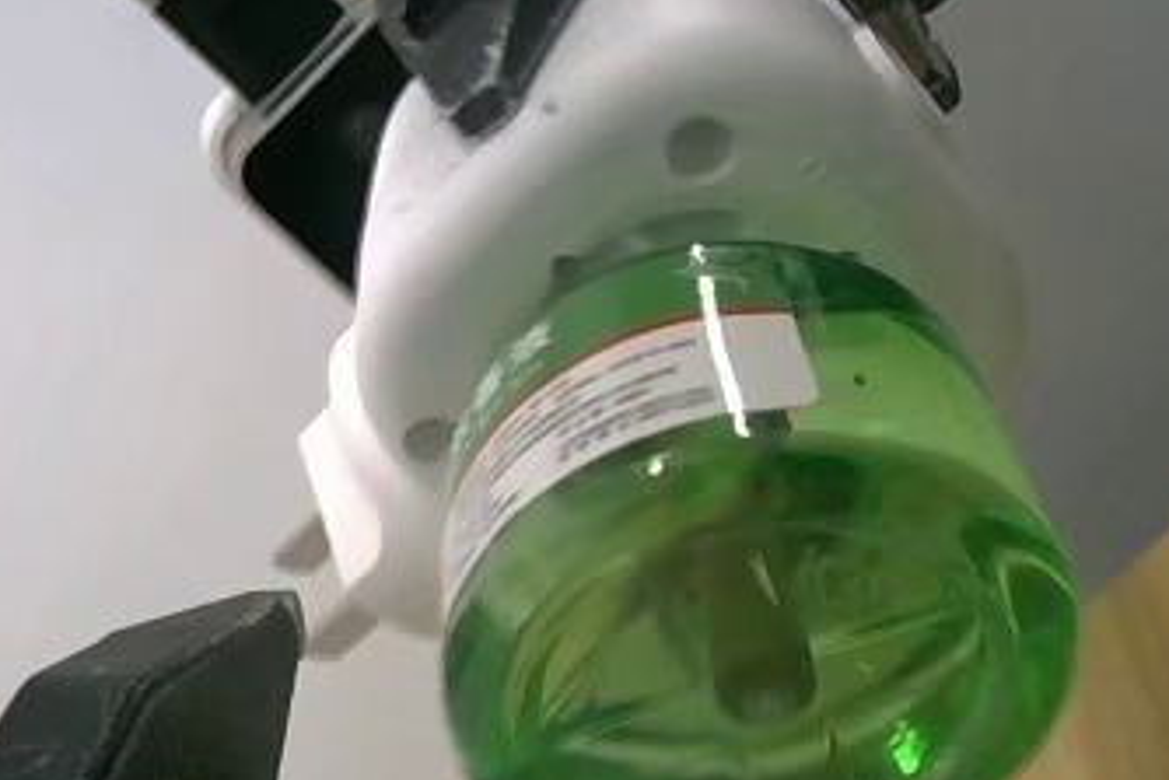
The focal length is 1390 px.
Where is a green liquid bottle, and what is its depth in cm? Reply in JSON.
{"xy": [747, 662], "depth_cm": 10.3}
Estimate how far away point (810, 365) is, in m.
0.098
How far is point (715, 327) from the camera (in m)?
0.101
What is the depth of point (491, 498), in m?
0.101
